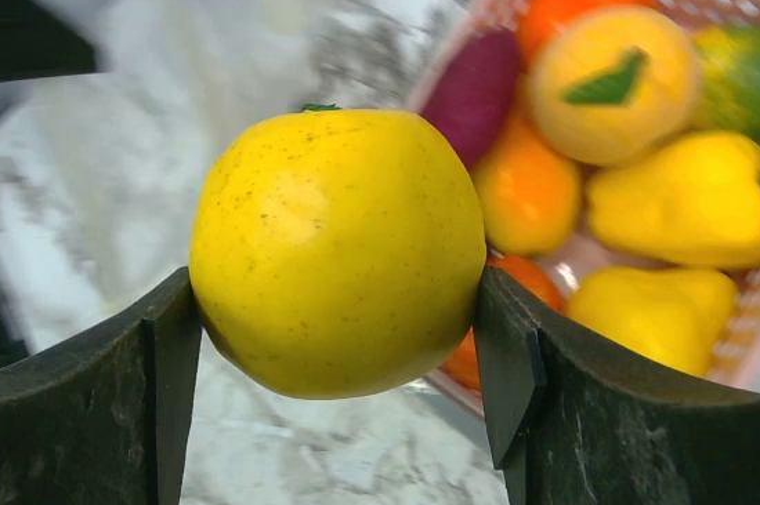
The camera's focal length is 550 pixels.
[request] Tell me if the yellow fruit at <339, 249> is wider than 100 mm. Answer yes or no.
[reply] No
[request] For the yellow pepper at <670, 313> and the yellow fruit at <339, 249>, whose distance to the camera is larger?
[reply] The yellow pepper
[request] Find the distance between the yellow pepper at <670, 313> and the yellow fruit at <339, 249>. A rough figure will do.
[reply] 22 cm
